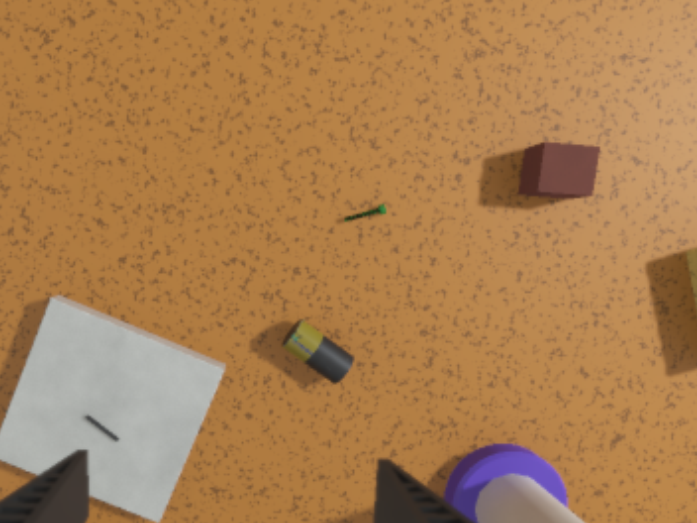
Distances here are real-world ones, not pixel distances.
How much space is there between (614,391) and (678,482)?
95mm

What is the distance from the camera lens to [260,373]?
1.400ft

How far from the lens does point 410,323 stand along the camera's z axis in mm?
448

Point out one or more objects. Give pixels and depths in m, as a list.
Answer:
- block (559,171): 0.433 m
- bolt (369,212): 0.433 m
- battery (317,351): 0.408 m
- box (117,395): 0.386 m

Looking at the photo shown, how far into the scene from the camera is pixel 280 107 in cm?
42.3

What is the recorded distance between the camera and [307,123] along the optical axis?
42.7cm

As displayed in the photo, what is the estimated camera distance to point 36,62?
0.388 metres

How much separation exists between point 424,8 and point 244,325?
269 mm

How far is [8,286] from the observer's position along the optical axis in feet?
1.271

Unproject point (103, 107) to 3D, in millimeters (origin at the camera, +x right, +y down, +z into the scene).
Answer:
(-183, -114, 398)

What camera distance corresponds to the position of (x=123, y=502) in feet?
1.277

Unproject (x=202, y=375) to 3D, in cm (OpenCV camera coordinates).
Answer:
(-11.0, 8.5, 39.8)

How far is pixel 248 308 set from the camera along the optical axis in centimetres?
42.3

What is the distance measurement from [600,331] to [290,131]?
0.288 m
